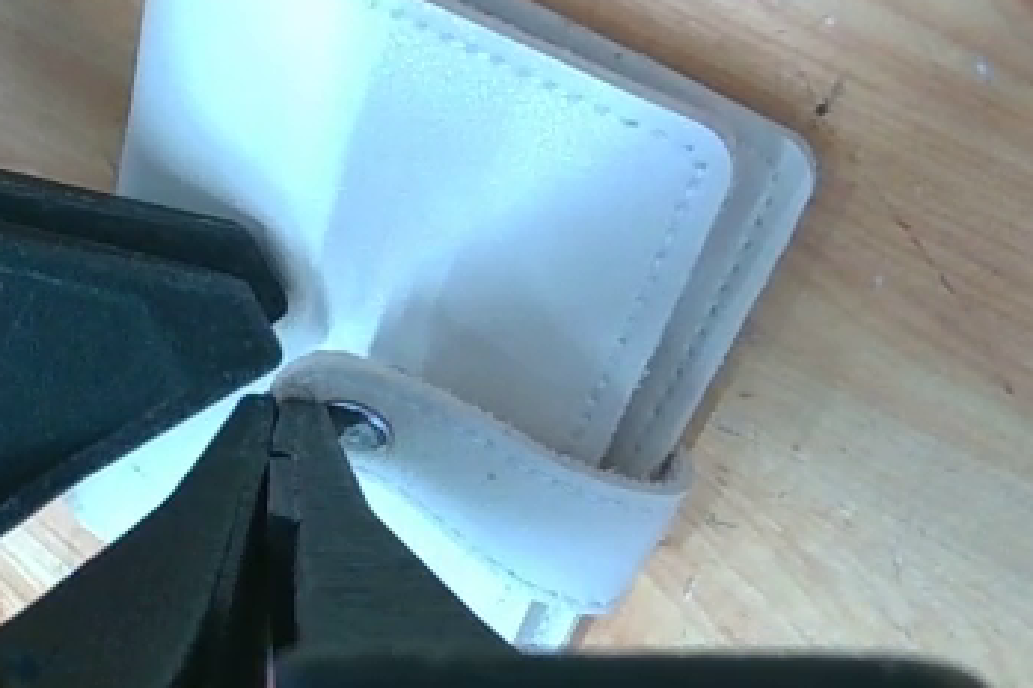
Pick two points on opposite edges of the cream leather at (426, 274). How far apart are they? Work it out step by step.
Real span: about 7.8 cm
Edges: (128, 130), (697, 405)
Span in the image = sqrt((697 - 128)^2 + (405 - 130)^2) = 632 px
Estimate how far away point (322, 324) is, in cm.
16.1
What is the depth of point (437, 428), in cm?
14.6
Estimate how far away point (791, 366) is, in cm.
14.3
